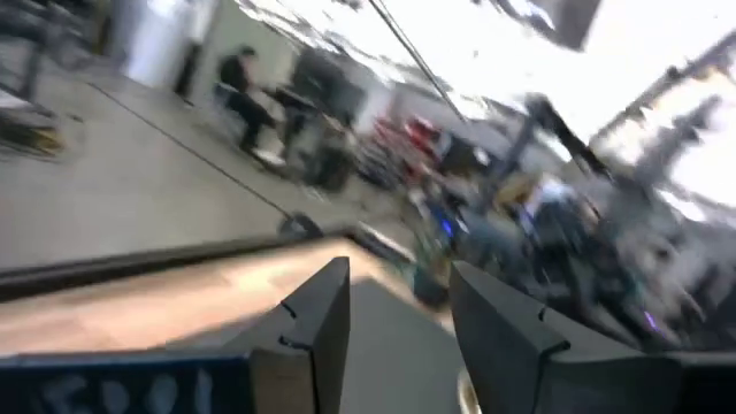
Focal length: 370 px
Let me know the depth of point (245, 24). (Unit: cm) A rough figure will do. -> It's roughly 358 cm from the lens.
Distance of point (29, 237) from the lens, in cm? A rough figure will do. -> 144 cm from the camera.
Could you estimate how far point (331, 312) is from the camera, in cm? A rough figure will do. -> Around 7 cm.
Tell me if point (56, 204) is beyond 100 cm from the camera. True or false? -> True
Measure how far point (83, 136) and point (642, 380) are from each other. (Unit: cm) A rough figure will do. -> The distance is about 320 cm.
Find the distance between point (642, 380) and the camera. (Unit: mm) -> Point (642, 380) sits about 43 mm away.
